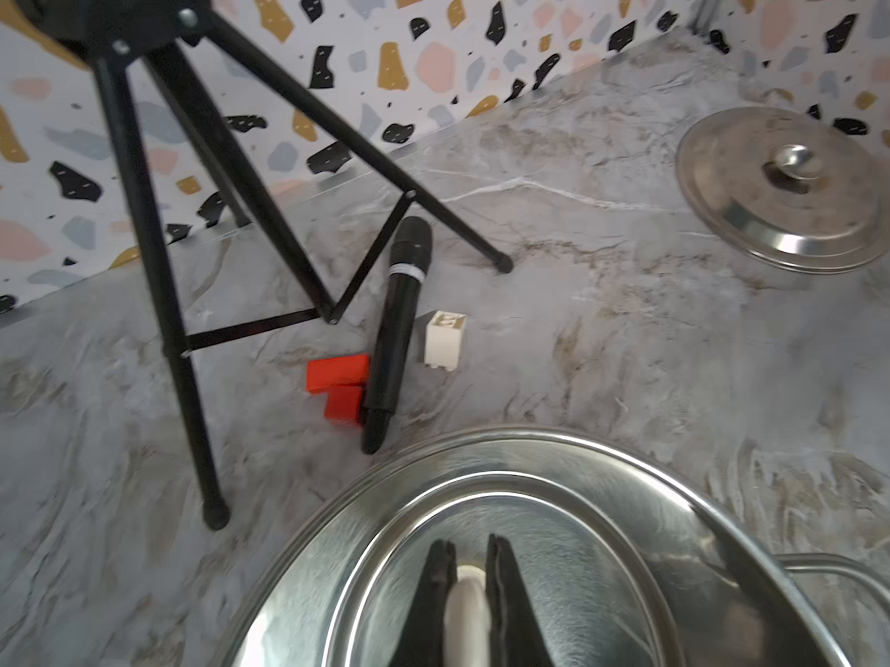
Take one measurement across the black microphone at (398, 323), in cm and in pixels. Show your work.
Real size ≈ 22.7 cm
Opposite edges: (377, 450), (416, 217)
Size in the image = sqrt((416 - 377)^2 + (450 - 217)^2) = 236 px
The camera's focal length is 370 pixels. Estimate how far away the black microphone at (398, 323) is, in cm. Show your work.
Depth = focal length * real size / size in the image = 370 * 22.7 / 236 = 35.6 cm
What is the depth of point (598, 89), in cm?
55.1
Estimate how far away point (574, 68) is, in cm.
58.7
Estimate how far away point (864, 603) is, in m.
0.297
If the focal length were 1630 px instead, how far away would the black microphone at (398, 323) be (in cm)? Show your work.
Depth = focal length * real size / size in the image = 1630 * 22.7 / 236 = 156.8 cm
